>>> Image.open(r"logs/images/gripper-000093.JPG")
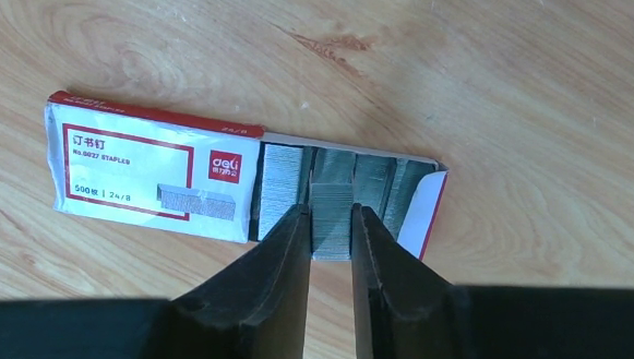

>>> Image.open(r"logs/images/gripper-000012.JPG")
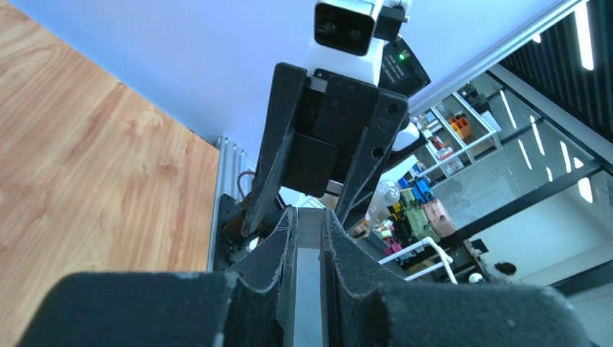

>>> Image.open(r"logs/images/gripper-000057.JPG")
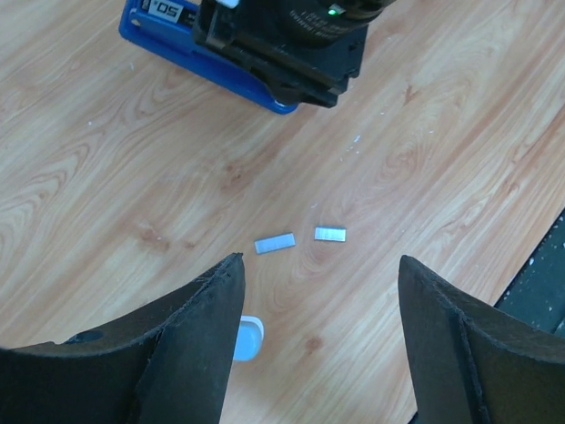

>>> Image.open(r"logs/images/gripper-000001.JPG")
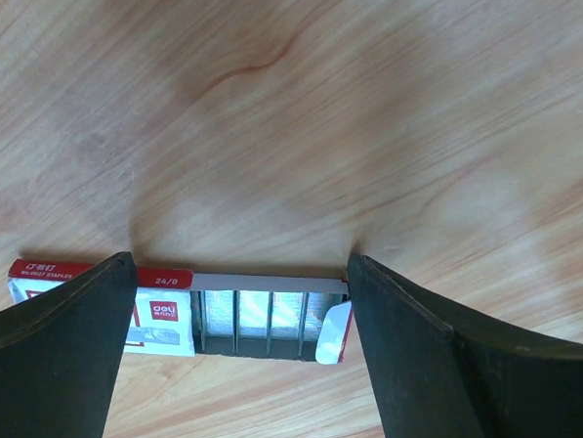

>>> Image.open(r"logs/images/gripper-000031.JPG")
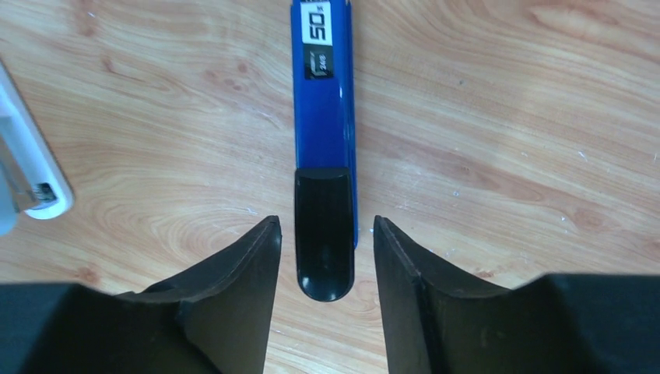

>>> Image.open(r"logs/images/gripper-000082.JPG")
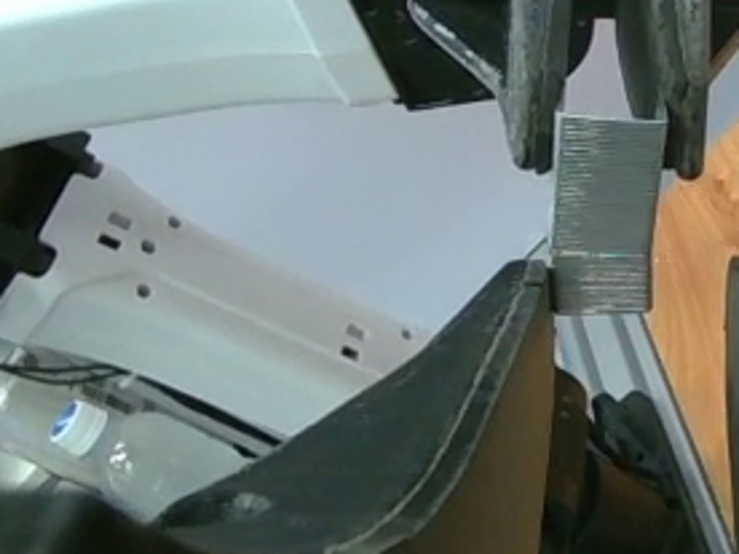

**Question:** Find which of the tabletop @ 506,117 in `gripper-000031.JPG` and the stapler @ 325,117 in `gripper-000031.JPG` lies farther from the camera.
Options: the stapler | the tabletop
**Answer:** the tabletop

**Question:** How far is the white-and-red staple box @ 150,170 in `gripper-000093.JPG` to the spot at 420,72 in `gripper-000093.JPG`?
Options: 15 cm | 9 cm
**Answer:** 9 cm

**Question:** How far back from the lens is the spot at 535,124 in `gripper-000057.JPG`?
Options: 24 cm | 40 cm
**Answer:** 40 cm

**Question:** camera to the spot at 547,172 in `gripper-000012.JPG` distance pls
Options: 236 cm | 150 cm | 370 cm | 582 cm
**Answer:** 370 cm

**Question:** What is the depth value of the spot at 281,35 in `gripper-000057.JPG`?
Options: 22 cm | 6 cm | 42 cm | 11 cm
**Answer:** 22 cm

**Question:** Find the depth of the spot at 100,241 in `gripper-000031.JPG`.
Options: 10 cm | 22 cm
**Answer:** 22 cm

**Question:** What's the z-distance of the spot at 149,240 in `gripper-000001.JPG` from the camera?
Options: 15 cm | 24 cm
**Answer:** 15 cm

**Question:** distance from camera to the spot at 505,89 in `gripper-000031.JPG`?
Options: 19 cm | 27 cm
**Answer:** 19 cm

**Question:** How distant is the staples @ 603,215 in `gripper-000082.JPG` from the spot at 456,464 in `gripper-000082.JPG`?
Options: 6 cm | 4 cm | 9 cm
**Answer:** 6 cm

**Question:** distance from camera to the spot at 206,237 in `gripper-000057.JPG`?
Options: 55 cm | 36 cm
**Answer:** 36 cm

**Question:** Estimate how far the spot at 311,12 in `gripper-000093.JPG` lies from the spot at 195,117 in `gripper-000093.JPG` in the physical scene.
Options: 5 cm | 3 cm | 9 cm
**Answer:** 5 cm

